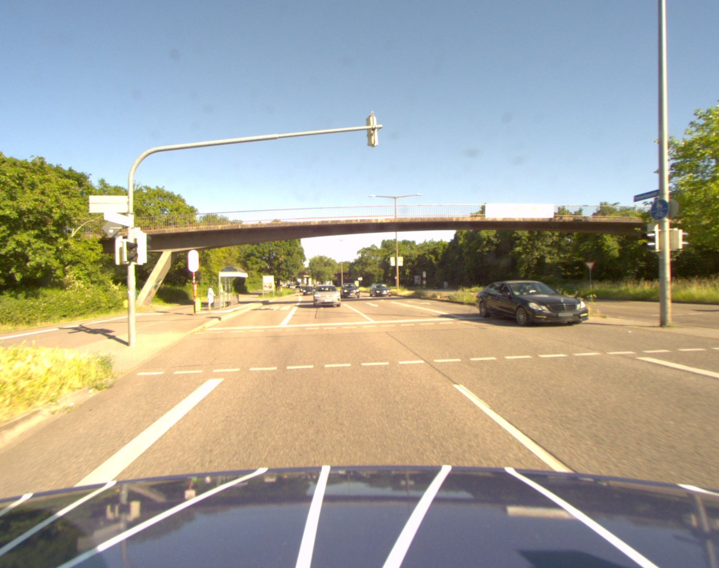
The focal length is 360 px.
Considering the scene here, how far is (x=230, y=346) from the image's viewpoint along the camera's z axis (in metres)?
9.89

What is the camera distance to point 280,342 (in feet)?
33.6

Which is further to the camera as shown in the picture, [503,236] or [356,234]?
[503,236]

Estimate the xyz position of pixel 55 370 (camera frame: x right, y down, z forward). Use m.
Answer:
(-4.64, 1.31, 5.00)

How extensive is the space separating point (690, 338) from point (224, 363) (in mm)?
11338

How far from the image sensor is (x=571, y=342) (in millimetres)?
9580

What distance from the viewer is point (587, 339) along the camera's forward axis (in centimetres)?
982

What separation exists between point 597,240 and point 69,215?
147 ft

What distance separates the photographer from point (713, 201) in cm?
2203

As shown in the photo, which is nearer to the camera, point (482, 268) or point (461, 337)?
point (461, 337)

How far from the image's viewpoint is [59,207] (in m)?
13.9

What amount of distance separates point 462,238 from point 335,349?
66.3 m

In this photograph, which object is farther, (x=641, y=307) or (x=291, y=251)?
(x=291, y=251)

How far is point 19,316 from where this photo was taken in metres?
13.1

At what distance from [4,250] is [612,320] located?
75.9 ft

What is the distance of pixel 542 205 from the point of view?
2703cm

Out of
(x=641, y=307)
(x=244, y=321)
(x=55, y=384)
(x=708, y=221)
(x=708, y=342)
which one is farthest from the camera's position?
(x=708, y=221)

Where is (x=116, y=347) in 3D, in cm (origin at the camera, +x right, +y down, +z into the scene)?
(-705, 182, 968)

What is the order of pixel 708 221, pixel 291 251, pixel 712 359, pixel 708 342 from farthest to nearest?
pixel 291 251
pixel 708 221
pixel 708 342
pixel 712 359

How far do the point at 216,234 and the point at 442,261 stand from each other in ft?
189

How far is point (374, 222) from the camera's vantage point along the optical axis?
2522 centimetres

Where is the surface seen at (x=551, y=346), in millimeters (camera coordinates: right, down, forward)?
(4517, 1500, 8997)

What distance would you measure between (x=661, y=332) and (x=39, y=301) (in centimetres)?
2256
